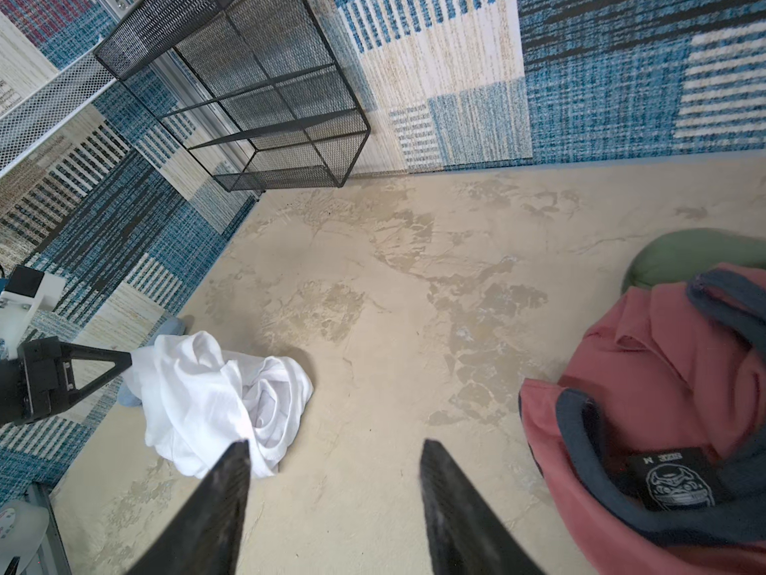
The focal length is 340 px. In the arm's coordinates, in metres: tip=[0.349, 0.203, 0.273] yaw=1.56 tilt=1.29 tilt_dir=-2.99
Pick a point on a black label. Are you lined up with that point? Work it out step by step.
Black label: at (677, 482)
Spot straight below the gripper: (496, 566)
Error right in the image ≈ 0.117 m
Error up in the image ≈ 0.021 m
Image right, in the arm's axes = (cos(yaw), sin(yaw)) = (cos(1.56), sin(1.56)) = (0.011, 1.000)
Image up, in the arm's axes = (-sin(yaw), cos(yaw)) = (-1.000, 0.011)
Move = error right · image right + error up · image up = 0.117 · (0.011, 1.000) + 0.021 · (-1.000, 0.011) = (-0.020, 0.117) m
Target = tip + move = (0.349, 0.203) + (-0.020, 0.117) = (0.329, 0.320) m
Distance to move = √((-0.020)² + 0.117²) = 0.119 m
Lined up (within 0.02 m)? 0.119 ≥ 0.02, so no
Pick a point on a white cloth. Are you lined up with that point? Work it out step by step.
White cloth: at (215, 396)
Spot straight below the gripper: (496, 566)
Error right in the image ≈ -0.256 m
Error up in the image ≈ 0.155 m
Image right, in the arm's axes = (cos(yaw), sin(yaw)) = (cos(1.56), sin(1.56)) = (0.011, 1.000)
Image up, in the arm's axes = (-sin(yaw), cos(yaw)) = (-1.000, 0.011)
Move = error right · image right + error up · image up = -0.256 · (0.011, 1.000) + 0.155 · (-1.000, 0.011) = (-0.158, -0.254) m
Target = tip + move = (0.349, 0.203) + (-0.158, -0.254) = (0.191, -0.051) m
Distance to move = √((-0.158)² + (-0.254)²) = 0.299 m
Lined up (within 0.02 m)? 0.299 ≥ 0.02, so no
